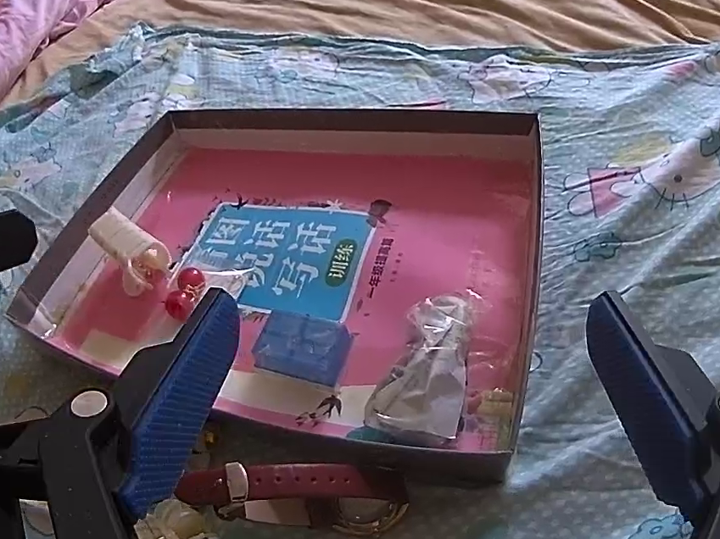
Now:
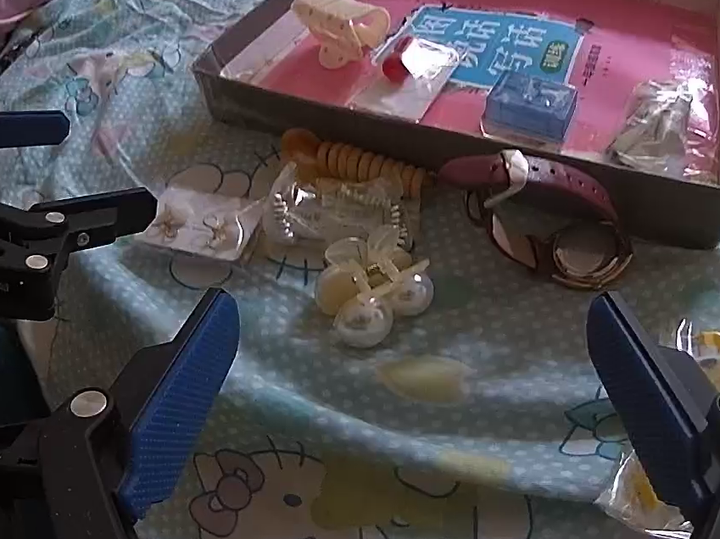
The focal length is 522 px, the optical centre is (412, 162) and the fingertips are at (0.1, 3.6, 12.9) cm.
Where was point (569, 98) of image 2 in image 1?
[334, 339]
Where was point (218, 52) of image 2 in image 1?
[29, 292]
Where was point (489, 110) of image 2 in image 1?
[258, 359]
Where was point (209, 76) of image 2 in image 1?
[19, 326]
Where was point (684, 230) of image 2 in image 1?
[461, 477]
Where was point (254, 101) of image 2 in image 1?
[57, 355]
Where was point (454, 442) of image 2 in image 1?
out of view
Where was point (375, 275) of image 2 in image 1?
out of view
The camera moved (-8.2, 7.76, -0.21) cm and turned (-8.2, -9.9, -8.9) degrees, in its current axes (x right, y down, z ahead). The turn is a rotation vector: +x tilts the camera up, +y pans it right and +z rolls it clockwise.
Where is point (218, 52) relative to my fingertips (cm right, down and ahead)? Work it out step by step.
Same point in image 1: (29, 292)
Lens distortion: too large to triangulate
Depth by eye ≈ 31.0 cm
Right of the camera ≈ -12.3 cm
Down from the camera ≈ -7.0 cm
Offset = (right, down, depth) - fingertips = (-12.3, -7.0, 31.0) - (0.1, 3.6, 12.9) = (-12.4, -10.6, 18.1) cm
Between the fingers? no
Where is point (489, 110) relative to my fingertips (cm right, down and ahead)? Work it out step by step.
Same point in image 1: (258, 359)
Lens distortion: too large to triangulate
Depth by eye ≈ 25.4 cm
Right of the camera = (x - centre x) * depth / focal length = (489 - 412) * 25.4 / 522 = 3.7 cm
Down from the camera = (y - centre y) * depth / focal length = (110 - 162) * 25.4 / 522 = -2.5 cm
Offset = (right, down, depth) - fingertips = (3.7, -2.5, 25.4) - (0.1, 3.6, 12.9) = (3.6, -6.1, 12.5) cm
Between the fingers? no
